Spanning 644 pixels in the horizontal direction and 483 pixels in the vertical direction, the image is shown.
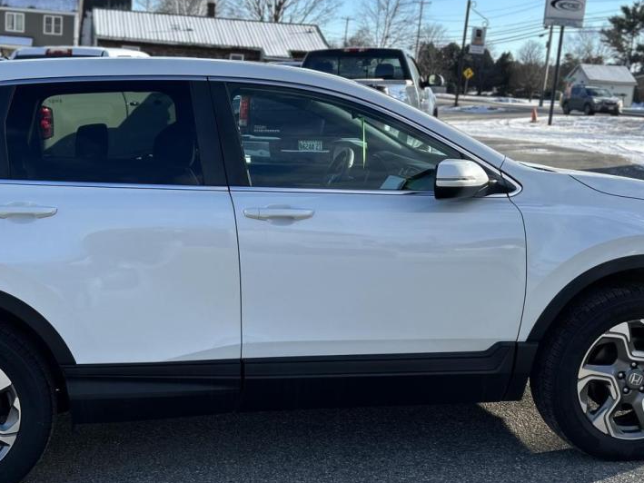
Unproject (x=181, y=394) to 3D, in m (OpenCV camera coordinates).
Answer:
(-0.58, 0.63, 3.57)

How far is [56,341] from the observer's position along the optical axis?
3.42 metres

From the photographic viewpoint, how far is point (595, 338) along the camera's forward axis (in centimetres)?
394

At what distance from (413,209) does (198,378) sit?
113 centimetres

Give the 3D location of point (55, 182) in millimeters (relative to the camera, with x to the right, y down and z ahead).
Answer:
(-1059, -238, 3444)

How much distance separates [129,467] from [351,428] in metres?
1.14

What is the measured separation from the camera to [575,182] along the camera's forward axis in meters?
4.09

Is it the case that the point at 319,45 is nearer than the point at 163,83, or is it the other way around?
the point at 163,83

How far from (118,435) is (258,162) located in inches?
62.0

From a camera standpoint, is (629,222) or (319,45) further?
(319,45)

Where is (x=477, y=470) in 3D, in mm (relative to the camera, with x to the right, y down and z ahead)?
(681, 1017, 3961)

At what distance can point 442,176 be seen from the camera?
143 inches

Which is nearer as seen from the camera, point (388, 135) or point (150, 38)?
point (388, 135)

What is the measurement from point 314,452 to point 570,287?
1.36m

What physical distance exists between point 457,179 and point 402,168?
0.29 m

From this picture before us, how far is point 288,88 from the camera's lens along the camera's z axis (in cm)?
381

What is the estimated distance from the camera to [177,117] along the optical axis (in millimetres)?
3668

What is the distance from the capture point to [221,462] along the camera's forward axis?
13.0 feet

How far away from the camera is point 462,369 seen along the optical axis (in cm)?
385

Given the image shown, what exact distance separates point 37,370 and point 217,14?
240ft

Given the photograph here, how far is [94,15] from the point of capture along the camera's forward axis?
54.0m
